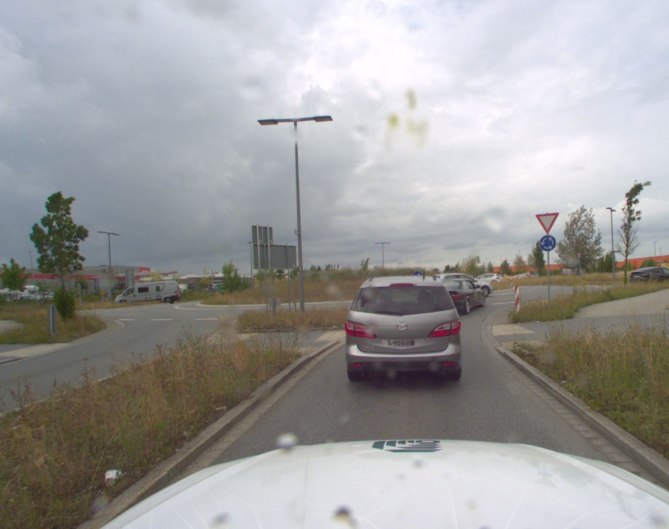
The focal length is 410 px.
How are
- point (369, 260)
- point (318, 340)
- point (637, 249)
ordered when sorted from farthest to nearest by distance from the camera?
point (369, 260) > point (637, 249) > point (318, 340)

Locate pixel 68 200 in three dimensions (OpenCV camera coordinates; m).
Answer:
(-12.10, -2.88, 21.84)

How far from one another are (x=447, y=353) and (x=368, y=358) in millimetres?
1078

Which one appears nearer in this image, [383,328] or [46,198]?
[383,328]

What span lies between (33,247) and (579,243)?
58.8 metres

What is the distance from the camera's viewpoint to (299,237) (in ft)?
48.6

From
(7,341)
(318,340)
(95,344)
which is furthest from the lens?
(7,341)

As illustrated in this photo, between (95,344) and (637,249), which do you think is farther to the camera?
(637,249)

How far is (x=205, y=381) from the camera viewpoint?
507cm

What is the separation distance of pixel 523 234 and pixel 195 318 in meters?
14.9

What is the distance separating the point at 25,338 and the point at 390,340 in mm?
13340

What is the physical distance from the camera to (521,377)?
19.4 feet

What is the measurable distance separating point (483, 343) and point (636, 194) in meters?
18.0

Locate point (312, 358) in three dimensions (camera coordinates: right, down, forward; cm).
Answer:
(-38, 183, 830)

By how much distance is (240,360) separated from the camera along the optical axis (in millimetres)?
6797

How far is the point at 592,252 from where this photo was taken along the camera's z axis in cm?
5563

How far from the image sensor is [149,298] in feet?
154

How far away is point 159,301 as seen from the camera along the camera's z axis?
4484 centimetres

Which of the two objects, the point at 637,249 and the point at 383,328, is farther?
the point at 637,249

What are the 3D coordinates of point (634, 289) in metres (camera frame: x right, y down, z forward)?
(14.66, 1.19, 18.17)

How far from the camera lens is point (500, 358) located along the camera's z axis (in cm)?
737

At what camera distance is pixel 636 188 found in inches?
800

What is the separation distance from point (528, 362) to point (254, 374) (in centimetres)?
434
